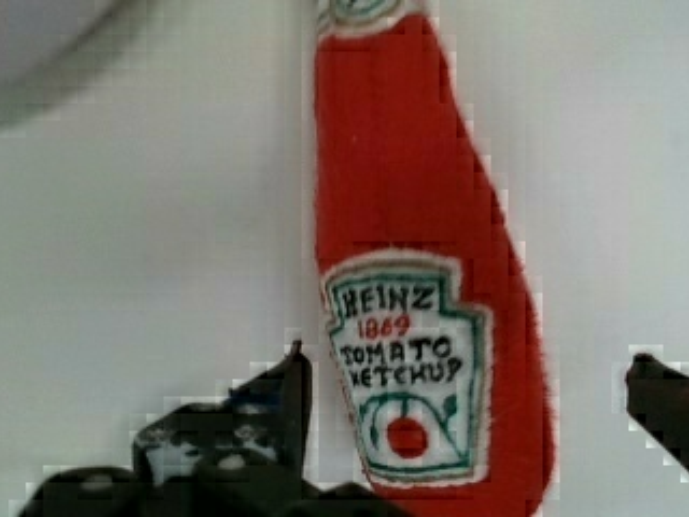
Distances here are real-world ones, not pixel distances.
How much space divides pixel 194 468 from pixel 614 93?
18.3cm

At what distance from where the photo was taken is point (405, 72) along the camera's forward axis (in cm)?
17.8

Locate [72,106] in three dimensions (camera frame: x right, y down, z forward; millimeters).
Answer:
(-90, -50, 218)

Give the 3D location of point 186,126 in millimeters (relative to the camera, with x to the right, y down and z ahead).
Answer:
(-52, -44, 219)

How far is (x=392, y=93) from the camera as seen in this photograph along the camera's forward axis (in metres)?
0.177

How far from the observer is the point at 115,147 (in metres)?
0.218

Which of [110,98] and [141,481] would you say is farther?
[110,98]

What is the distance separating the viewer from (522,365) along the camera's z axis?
0.179 meters

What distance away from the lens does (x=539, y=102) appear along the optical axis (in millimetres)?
218

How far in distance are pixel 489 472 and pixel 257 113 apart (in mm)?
132

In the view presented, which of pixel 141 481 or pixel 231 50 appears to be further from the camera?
pixel 231 50

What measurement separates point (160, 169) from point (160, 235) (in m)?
0.022

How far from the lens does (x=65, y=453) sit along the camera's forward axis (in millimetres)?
221

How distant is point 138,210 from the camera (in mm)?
219

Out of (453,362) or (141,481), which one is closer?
(141,481)

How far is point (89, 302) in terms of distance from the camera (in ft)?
0.719

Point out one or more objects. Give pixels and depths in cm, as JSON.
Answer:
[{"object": "ketchup", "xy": [410, 268], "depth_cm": 17.5}]

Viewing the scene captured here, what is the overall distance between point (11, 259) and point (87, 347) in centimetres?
3.8
